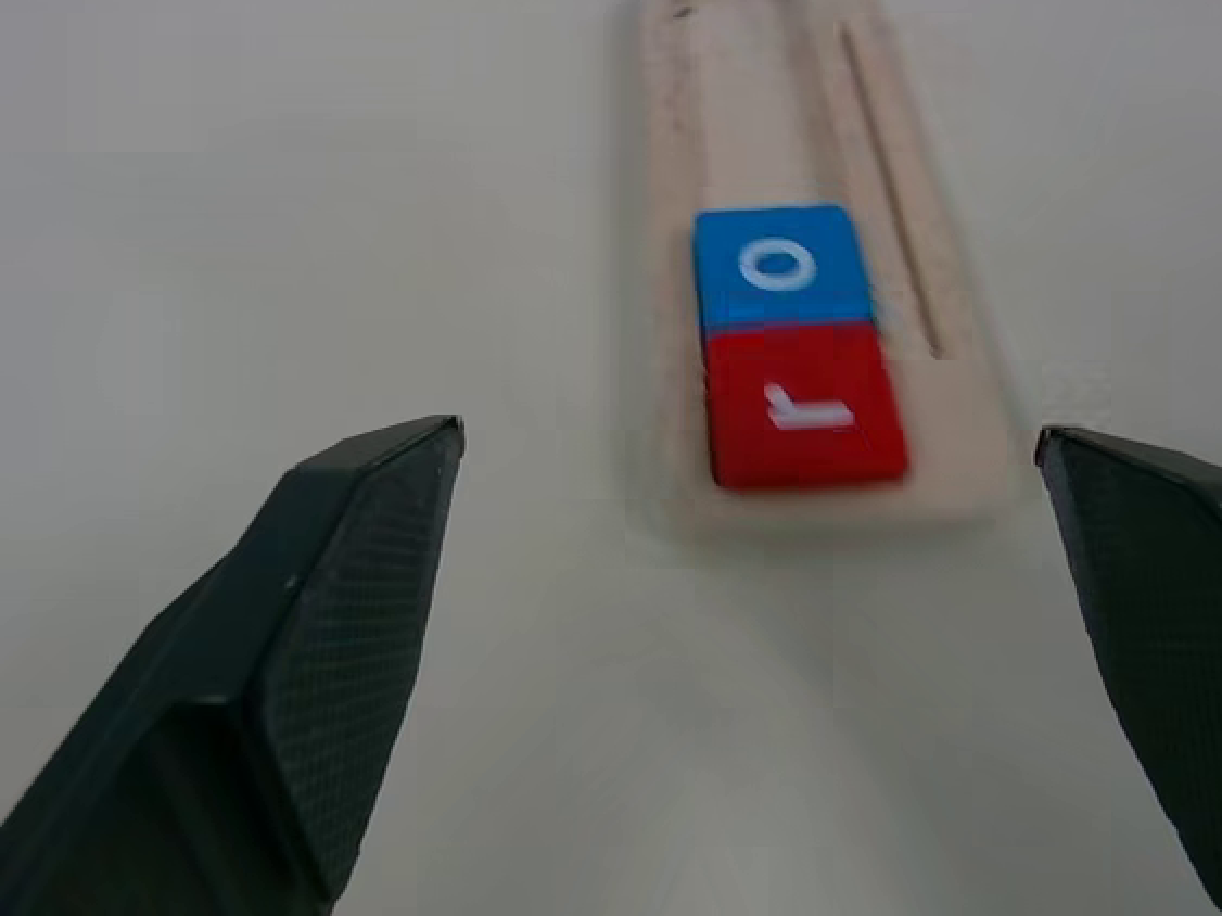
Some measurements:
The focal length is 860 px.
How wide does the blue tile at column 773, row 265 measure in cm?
3.0
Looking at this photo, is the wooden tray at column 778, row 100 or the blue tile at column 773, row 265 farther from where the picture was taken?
wooden tray
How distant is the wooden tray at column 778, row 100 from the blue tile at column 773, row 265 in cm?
6.5
